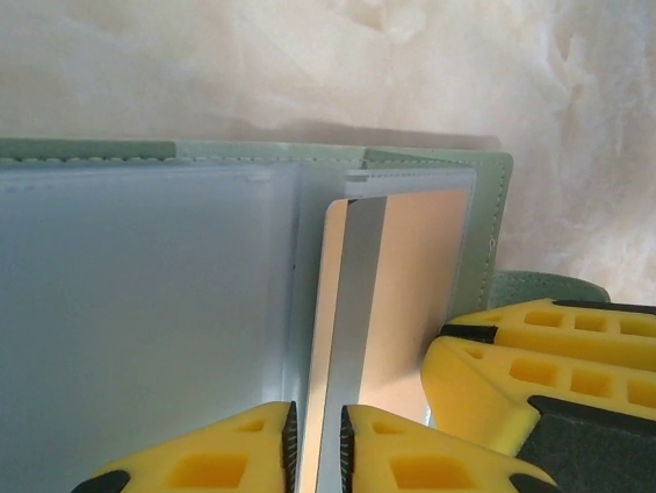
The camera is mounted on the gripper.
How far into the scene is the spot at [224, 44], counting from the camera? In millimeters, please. 84
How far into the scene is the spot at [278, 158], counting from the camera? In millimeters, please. 95
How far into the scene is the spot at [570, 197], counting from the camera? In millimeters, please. 183
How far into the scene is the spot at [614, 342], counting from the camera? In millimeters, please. 117
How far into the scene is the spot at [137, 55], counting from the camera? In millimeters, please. 75
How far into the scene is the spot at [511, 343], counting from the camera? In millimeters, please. 129
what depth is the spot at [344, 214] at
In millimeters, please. 99
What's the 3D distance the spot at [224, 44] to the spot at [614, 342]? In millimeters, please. 116
